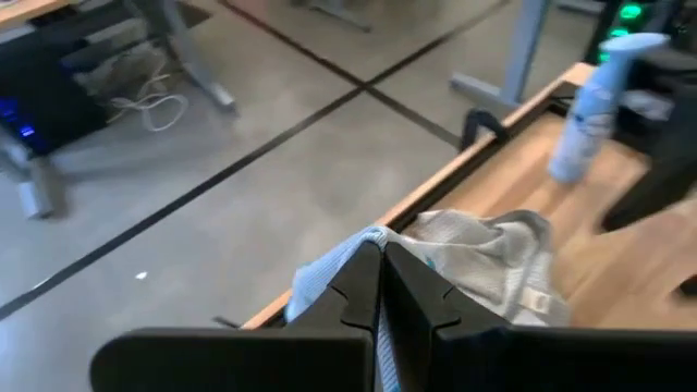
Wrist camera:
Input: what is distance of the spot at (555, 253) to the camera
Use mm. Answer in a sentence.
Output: Measured from the camera, the spot at (555, 253) is 518 mm away.
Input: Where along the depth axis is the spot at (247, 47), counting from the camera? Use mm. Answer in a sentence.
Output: The depth of the spot at (247, 47) is 2859 mm.
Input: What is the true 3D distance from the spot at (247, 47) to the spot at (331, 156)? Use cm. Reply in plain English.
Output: Straight-line distance, the spot at (247, 47) to the spot at (331, 156): 153.8 cm.
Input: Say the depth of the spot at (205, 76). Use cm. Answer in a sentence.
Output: The camera sees the spot at (205, 76) at a depth of 247.0 cm.
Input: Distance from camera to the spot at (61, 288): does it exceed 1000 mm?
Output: Yes.
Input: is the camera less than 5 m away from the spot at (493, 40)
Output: Yes.
